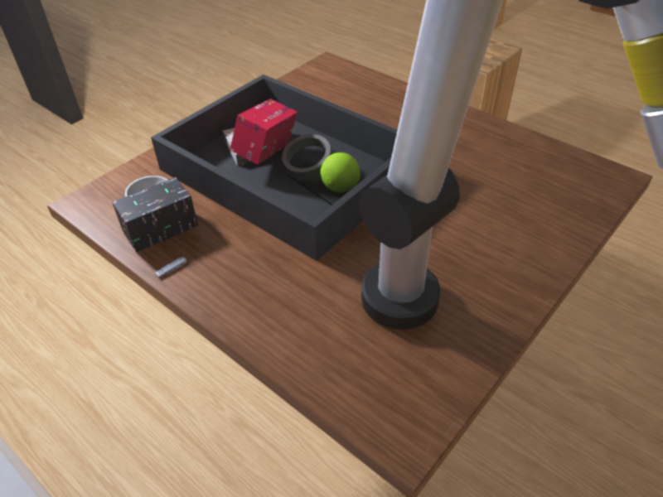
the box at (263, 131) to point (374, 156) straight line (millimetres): 240
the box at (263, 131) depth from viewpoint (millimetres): 1025
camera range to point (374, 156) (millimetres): 1150
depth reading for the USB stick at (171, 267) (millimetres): 939
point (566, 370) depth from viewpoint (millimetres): 1763
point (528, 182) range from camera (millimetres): 1088
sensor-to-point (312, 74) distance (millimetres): 1397
